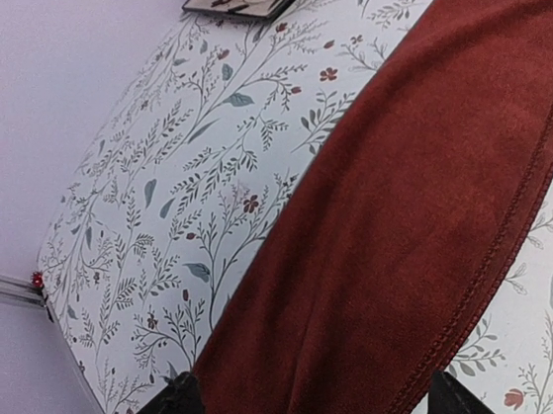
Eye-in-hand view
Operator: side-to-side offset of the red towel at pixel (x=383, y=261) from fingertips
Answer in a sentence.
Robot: Compared with the fingertips, the red towel sits off to the side by 41 millimeters right.
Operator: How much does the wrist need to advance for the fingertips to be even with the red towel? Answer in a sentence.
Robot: The gripper's remaining advance to be level with the red towel is 105 millimeters.
